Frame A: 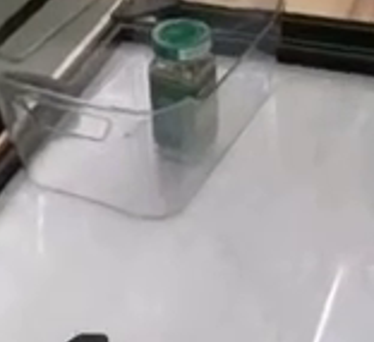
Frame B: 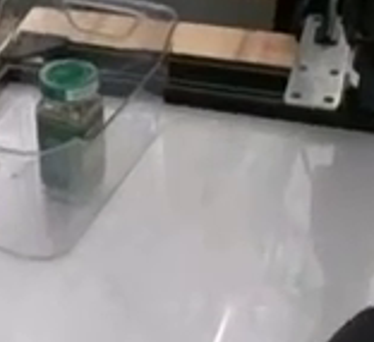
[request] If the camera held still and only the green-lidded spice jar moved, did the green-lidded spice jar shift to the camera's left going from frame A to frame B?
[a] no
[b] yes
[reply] [b] yes
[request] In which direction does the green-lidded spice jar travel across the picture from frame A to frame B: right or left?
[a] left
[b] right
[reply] [a] left
